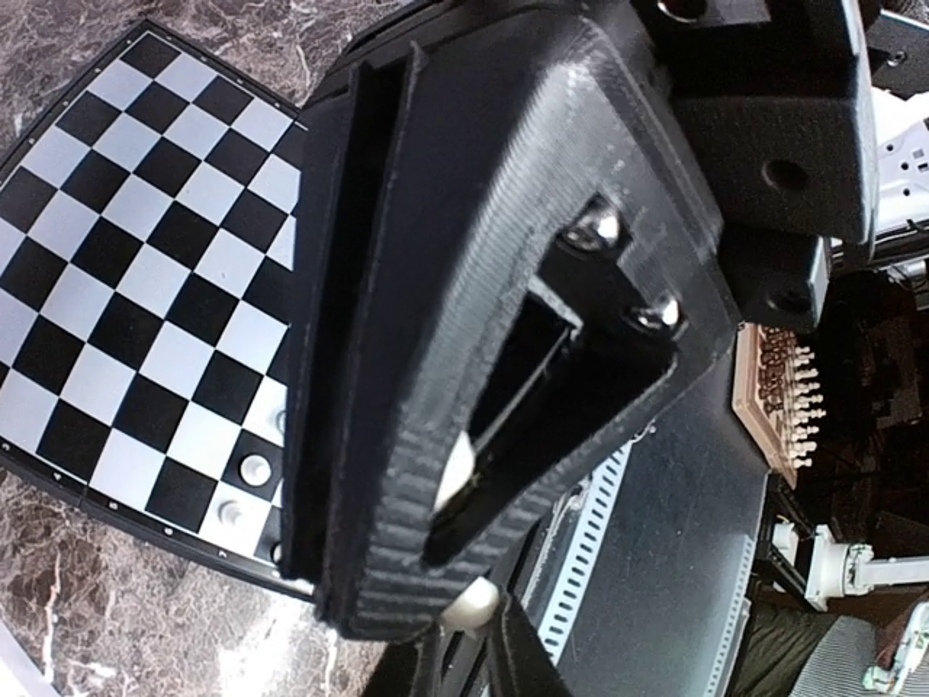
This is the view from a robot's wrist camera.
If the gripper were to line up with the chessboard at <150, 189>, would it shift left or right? left
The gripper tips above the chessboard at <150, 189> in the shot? no
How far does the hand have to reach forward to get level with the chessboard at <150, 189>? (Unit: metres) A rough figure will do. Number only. 0.19
